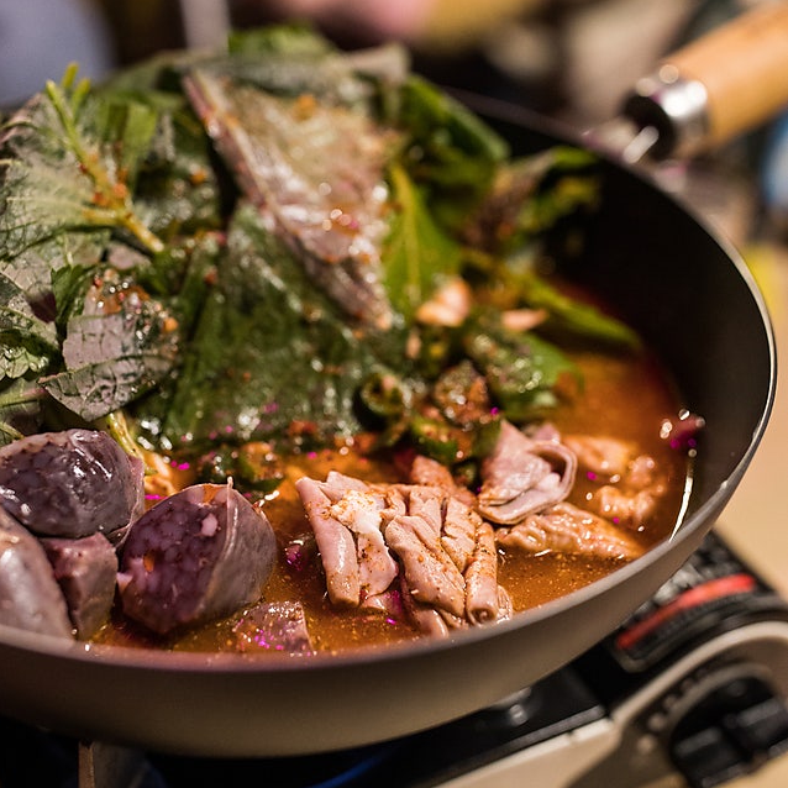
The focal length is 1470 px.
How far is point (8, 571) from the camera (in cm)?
37.7
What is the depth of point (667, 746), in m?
0.484
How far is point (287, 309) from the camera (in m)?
0.509
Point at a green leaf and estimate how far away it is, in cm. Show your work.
Pixel: (271, 358)
Edge pixels: (257, 439), (278, 238)
Size in the image = √((278 - 257)² + (439 - 238)²) = 202 px
Physical size ≈ 6.9 cm
Depth = focal length × physical size / size in the image = 1470 × 6.9 / 202 = 50.2 cm
